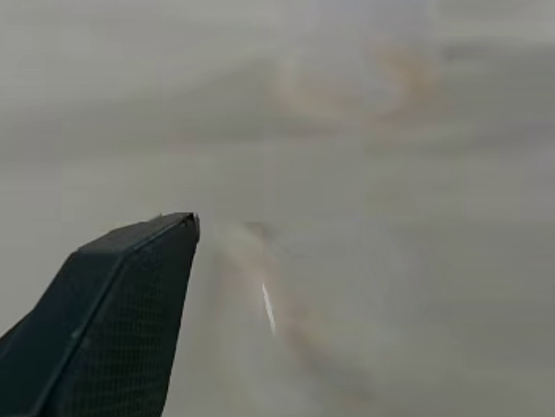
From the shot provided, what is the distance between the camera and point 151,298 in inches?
3.24

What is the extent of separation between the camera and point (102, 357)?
0.225 ft

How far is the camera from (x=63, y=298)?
7.1 cm

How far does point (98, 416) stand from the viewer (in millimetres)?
67

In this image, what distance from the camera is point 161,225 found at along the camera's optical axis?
0.093 metres

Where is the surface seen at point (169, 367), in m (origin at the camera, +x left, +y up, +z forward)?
(0.015, -0.022, 0.088)

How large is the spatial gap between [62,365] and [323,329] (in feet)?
0.482

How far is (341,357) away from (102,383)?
135 millimetres

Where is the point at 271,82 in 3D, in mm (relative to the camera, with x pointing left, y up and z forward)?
(3, 65, 324)

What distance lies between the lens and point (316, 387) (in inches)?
7.35

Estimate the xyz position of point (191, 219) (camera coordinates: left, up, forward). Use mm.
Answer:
(13, -2, 101)

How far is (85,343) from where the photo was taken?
66 millimetres

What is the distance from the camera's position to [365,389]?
0.185 m

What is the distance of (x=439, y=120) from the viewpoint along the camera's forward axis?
0.292m
